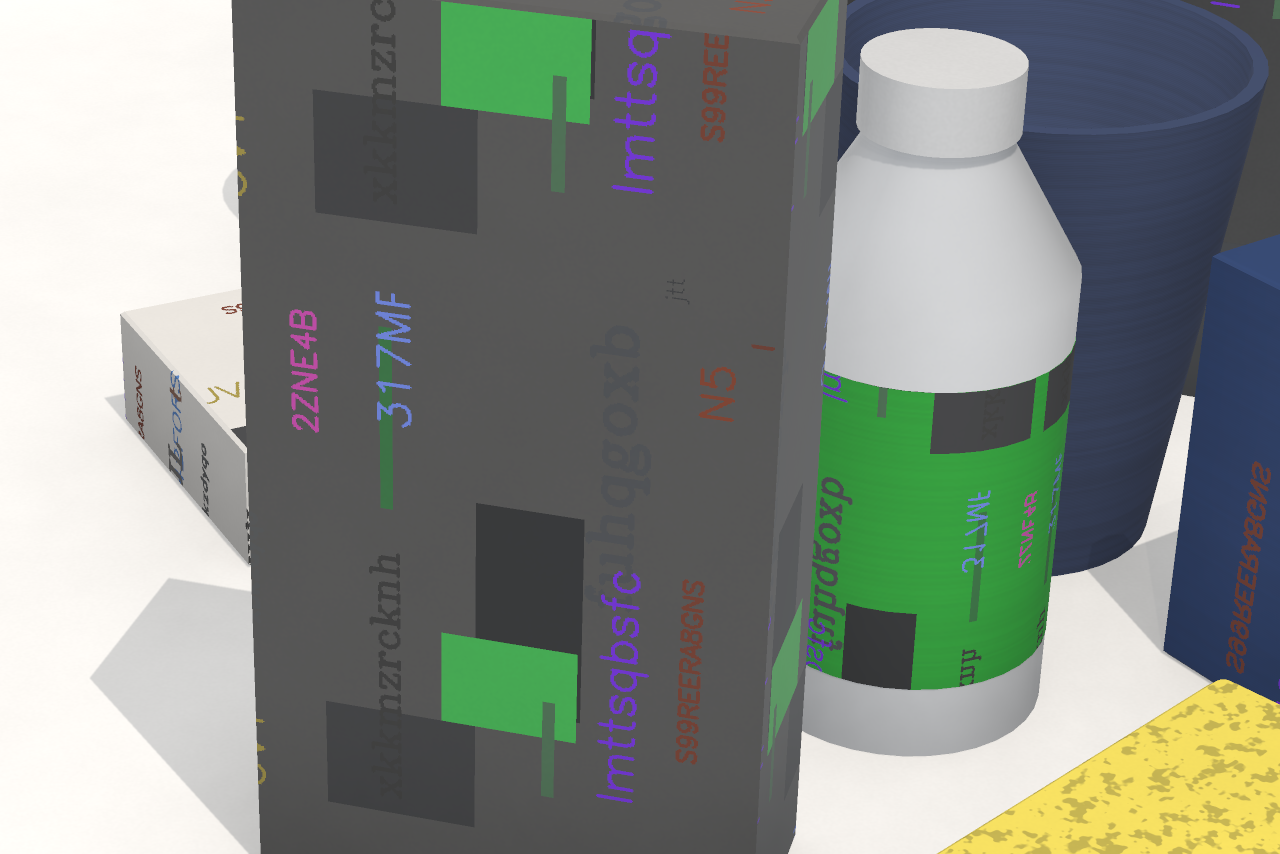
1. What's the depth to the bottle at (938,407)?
56.1 cm
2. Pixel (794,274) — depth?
48.5 cm
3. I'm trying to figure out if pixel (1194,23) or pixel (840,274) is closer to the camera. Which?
Pixel (840,274)
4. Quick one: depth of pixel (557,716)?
52.8 cm
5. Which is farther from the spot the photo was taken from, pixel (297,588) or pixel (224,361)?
Pixel (224,361)
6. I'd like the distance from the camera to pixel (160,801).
57.6 cm
